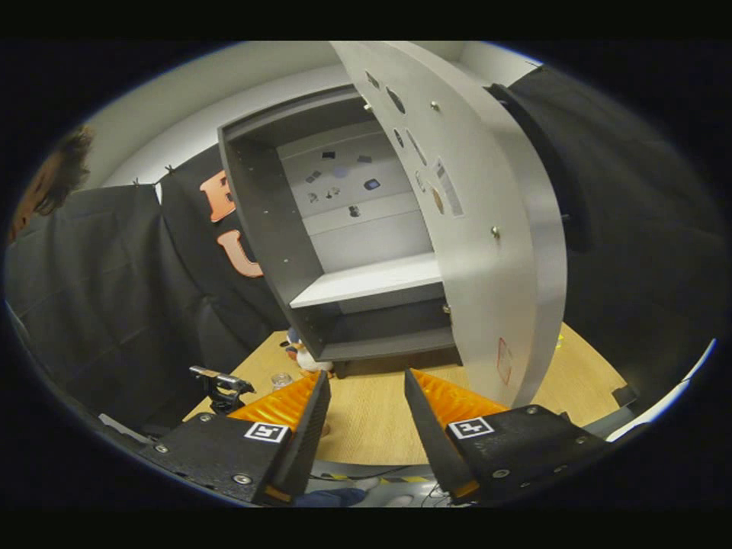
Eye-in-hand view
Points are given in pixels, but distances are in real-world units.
Prompt: Measure the straight-line distance from pixel [341, 435] to pixel [323, 168]. A rough figure will do. Reply in plain English.
Response: Around 96 cm.

Prompt: Tell me the distance from the camera to pixel [398, 338]. A rough figure will do. Reply in plain English.
Response: I'd say 71 cm.

Prompt: Which lies at the greater depth: pixel [341, 435] or pixel [323, 168]? Reply in plain English.
Response: I think pixel [323, 168].

Prompt: how far away is pixel [307, 117] from pixel [339, 136]
A rough figure will do. Reply in plain English.
Response: Looks like 22 cm.

Prompt: Pixel [339, 136] is how far from the camera? A rough figure will do. Reply in plain English.
Response: Roughly 75 cm from the viewpoint.

